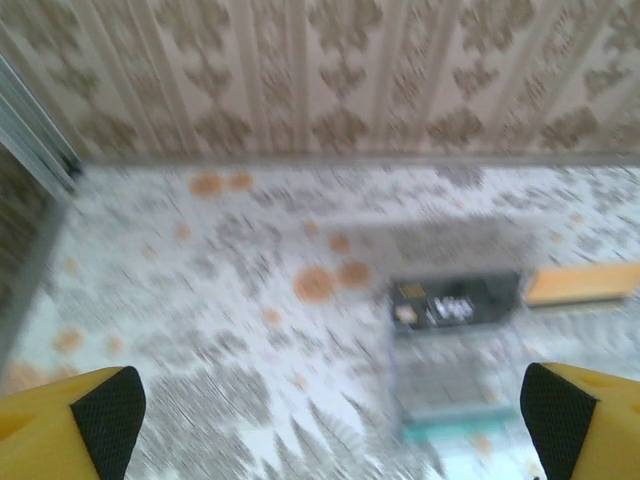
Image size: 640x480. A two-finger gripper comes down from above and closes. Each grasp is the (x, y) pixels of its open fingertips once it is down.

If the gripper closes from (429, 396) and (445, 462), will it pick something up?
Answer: Yes

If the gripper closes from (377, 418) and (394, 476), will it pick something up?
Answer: No

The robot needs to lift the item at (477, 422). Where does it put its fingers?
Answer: [[450, 404], [462, 450]]

